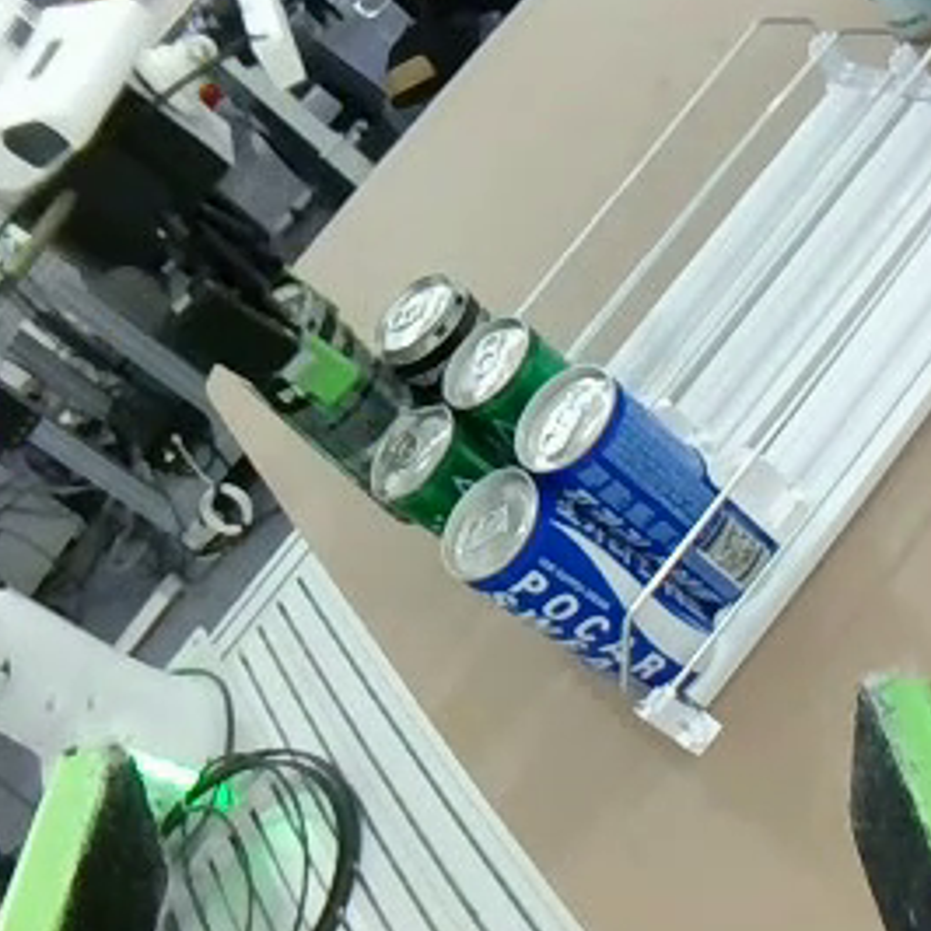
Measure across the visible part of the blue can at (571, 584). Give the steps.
True size: about 4.2 cm
Edge pixels: (543, 627), (597, 546)
Apparent size = sqrt((597 - 543)^2 + (627 - 546)^2) = 97 px
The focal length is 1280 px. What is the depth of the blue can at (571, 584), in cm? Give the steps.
Distance from the camera = focal length * true size / apparent size = 1280 * 4.2 / 97 = 55.4 cm
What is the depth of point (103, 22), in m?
0.463
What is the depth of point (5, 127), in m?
0.451
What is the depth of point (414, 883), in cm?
83.3
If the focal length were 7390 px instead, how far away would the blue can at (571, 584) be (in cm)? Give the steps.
Distance from the camera = focal length * true size / apparent size = 7390 * 4.2 / 97 = 320.0 cm
